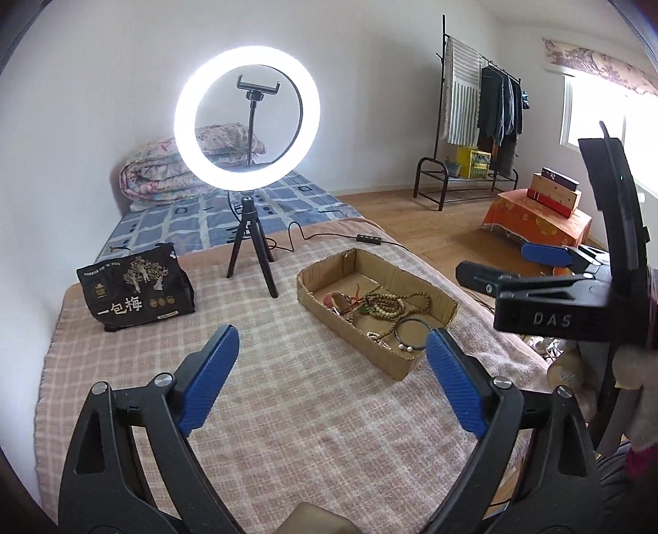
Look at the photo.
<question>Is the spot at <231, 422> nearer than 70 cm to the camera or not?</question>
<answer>Yes</answer>
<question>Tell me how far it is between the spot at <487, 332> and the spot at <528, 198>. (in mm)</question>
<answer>1639</answer>
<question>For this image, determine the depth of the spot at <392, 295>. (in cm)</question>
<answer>49.8</answer>
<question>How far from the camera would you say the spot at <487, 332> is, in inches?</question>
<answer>16.1</answer>
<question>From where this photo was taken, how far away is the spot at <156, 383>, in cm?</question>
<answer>6.2</answer>
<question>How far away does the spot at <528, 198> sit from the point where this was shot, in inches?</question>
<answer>55.2</answer>
